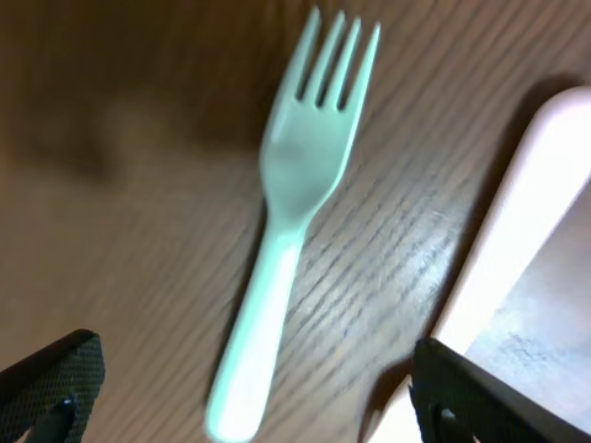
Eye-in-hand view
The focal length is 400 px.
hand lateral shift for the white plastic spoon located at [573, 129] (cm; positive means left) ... -9.2
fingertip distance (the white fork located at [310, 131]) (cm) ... 6.9
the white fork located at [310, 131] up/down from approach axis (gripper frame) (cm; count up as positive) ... 4.6
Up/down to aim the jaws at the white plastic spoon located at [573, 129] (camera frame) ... up
